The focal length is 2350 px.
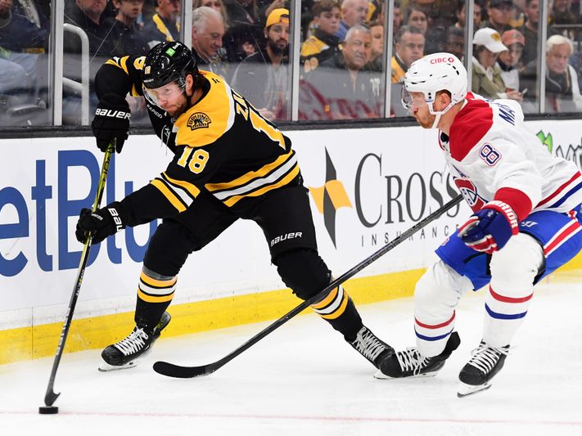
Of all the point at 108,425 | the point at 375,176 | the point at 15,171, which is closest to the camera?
the point at 108,425

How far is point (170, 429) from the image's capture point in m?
6.39

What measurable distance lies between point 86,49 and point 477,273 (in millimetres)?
2349

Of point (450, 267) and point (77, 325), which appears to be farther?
point (77, 325)

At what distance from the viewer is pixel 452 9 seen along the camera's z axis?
1236 cm

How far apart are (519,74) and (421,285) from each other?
628 cm

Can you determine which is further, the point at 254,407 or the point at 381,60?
the point at 381,60

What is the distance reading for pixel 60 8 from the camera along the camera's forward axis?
851cm

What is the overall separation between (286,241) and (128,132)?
3.94 feet

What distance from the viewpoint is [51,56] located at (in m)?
8.57

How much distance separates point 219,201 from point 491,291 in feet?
4.30

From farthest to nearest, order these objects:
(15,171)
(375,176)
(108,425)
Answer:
1. (375,176)
2. (15,171)
3. (108,425)

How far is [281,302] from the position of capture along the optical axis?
32.9 feet

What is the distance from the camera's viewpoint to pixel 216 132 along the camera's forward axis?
6956 mm

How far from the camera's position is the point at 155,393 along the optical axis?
7.22 metres

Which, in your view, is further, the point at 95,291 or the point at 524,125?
the point at 95,291

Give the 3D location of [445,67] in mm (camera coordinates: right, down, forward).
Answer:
(453, -441, 6877)

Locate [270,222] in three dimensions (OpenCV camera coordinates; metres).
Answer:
(-0.07, 0.01, 7.60)

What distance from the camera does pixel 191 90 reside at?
7.13 m

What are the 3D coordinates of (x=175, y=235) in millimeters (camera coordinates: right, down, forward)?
(-380, 59, 7721)

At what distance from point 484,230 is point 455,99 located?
67cm

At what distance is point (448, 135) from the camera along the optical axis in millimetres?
6893

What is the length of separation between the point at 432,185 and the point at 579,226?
171 inches
